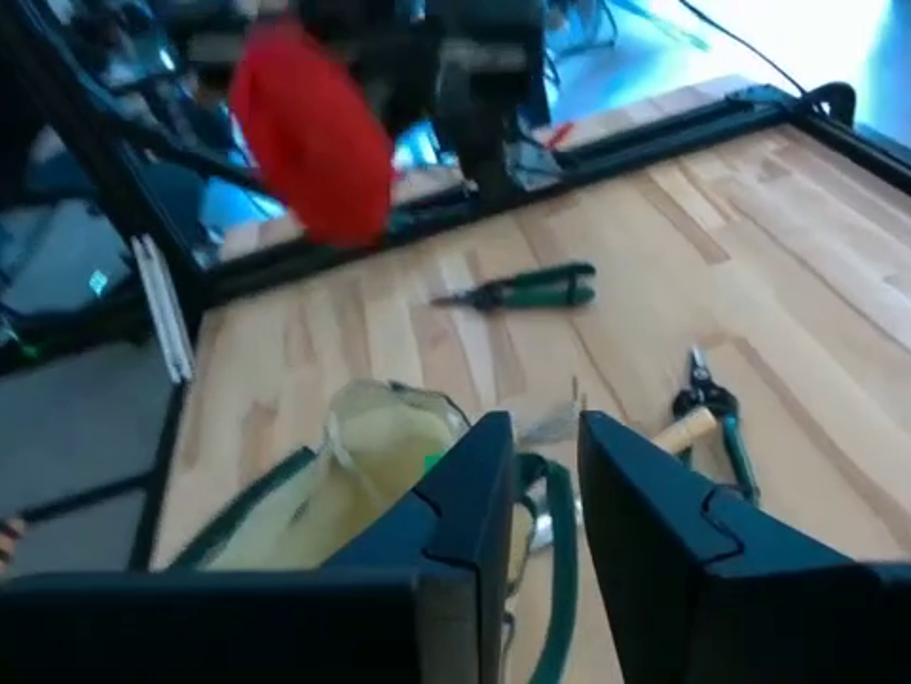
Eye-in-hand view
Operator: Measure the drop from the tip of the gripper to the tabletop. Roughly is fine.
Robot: 29 centimetres
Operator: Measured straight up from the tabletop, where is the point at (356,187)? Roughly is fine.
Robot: 27 centimetres
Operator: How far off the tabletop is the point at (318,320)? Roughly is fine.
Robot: 0 centimetres
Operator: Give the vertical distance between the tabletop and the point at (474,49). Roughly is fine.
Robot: 28 centimetres
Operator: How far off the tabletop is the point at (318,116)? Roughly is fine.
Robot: 30 centimetres
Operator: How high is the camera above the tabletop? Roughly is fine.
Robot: 38 centimetres
